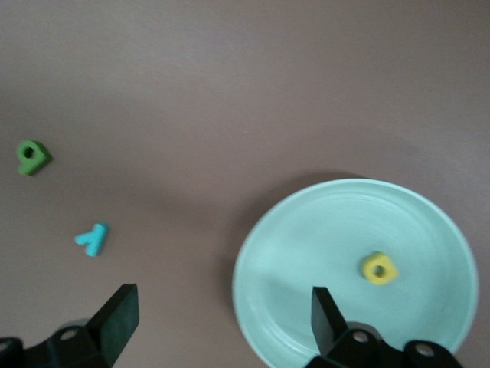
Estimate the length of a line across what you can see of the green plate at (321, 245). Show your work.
Physical span ≈ 19.7 cm
Edges: (232, 282), (473, 259)
Span in pixels = √((473 − 232)² + (282 − 259)²) = 242 px
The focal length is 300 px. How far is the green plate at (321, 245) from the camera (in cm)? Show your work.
Distance from the camera = focal length × physical span / span in pixels = 300 × 19.7 / 242 = 24.4 cm
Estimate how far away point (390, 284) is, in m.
0.264
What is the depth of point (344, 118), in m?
0.251
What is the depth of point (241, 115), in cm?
25.8
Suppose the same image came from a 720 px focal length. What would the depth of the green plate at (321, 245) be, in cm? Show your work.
Distance from the camera = focal length × physical span / span in pixels = 720 × 19.7 / 242 = 58.6 cm
